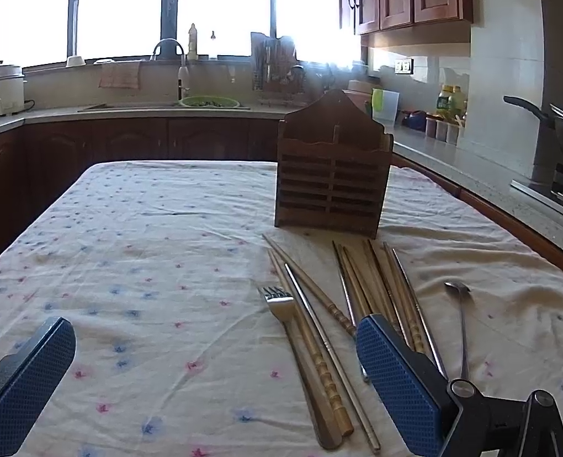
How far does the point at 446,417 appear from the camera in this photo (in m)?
0.063

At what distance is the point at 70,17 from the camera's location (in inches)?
62.11

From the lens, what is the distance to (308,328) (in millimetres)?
268

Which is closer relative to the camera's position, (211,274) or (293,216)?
(211,274)

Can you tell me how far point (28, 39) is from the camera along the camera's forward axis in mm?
1550

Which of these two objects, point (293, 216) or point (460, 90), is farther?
point (460, 90)

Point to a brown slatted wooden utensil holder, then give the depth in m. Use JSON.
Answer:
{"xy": [332, 175], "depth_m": 0.425}

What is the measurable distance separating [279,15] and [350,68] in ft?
1.893

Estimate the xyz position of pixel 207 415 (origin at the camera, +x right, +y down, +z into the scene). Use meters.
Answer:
(-0.040, 0.114, 0.181)

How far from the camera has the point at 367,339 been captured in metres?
0.106

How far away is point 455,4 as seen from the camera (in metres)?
0.880

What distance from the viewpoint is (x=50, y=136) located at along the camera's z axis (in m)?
1.250

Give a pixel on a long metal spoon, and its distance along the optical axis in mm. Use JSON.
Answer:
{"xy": [462, 327], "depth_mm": 285}

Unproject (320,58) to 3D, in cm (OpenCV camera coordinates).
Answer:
(30.0, -111.6, 206.7)

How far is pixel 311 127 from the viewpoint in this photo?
1.509ft

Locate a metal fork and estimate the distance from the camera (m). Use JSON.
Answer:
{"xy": [293, 343], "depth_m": 0.253}

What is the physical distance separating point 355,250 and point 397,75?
1.783 metres

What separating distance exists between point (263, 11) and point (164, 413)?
89.86 inches

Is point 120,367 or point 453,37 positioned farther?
point 453,37

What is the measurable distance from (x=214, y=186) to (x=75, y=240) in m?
0.280
